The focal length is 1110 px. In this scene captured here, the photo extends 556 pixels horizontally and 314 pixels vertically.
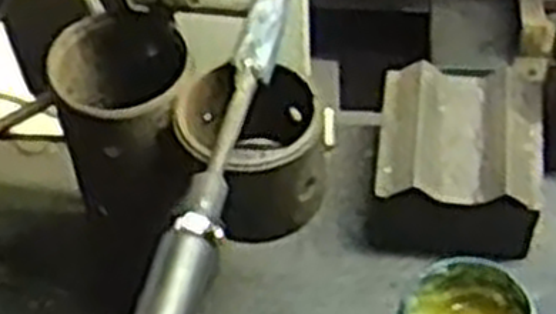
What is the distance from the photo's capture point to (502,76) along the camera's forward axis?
846mm

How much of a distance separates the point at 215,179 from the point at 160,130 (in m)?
0.077

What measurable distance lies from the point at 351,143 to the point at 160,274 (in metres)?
0.372

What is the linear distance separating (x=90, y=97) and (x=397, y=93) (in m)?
0.254

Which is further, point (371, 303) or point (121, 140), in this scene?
point (371, 303)

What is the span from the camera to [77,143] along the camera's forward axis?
2.321 ft

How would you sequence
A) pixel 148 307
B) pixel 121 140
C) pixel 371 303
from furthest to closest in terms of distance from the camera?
pixel 371 303, pixel 121 140, pixel 148 307

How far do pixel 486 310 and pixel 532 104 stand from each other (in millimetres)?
169

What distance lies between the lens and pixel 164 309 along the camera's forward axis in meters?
0.563

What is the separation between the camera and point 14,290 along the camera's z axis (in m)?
0.861

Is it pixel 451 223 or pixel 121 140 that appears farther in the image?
pixel 451 223

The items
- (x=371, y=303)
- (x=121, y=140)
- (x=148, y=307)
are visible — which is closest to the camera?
(x=148, y=307)

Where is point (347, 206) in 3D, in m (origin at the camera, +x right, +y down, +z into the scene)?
(0.056, 0.040, 0.891)

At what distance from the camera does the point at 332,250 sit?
865mm

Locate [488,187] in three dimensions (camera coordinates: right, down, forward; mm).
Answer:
(153, 22, 801)

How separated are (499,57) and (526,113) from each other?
0.414m

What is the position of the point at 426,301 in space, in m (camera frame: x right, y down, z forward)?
(0.103, 0.100, 0.765)

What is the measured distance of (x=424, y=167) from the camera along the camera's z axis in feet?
2.638

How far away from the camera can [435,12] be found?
127.4cm

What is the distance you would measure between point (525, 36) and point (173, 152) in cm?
60.2

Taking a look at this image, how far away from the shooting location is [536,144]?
0.824 m

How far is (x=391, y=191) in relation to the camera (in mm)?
806
